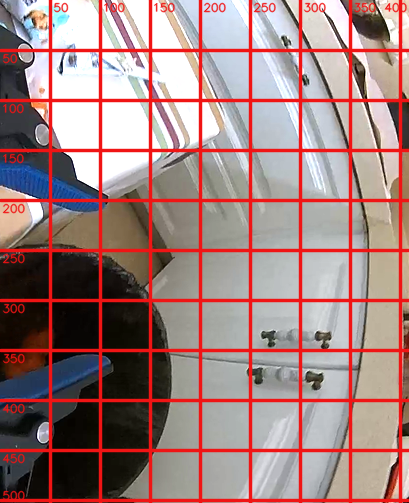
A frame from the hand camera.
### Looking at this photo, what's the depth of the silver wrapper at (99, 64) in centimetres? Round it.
About 19 cm.

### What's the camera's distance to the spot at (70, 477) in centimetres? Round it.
About 23 cm.

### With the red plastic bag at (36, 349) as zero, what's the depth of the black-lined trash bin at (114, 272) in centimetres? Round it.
About -5 cm.

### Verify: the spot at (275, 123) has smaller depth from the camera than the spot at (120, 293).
No.

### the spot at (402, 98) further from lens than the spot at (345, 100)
Yes.

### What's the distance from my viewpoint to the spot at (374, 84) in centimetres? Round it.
About 60 cm.

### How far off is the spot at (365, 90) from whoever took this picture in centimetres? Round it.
About 51 cm.

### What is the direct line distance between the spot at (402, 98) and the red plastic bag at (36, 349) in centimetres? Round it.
About 106 cm.

